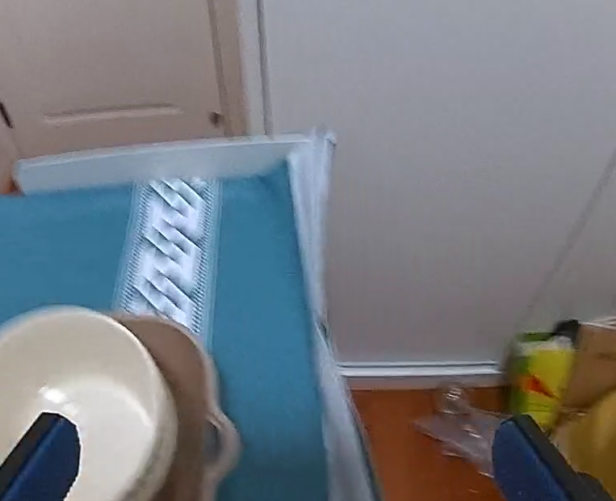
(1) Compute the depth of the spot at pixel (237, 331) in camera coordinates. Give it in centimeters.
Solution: about 34.2 centimeters
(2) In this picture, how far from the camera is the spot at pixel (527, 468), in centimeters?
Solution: about 8.7 centimeters
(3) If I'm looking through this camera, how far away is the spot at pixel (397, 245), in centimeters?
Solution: about 70.1 centimeters
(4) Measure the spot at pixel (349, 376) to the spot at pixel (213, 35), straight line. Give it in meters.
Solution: about 0.922 meters
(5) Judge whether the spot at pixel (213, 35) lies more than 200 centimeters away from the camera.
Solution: no
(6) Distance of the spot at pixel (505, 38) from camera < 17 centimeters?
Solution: no
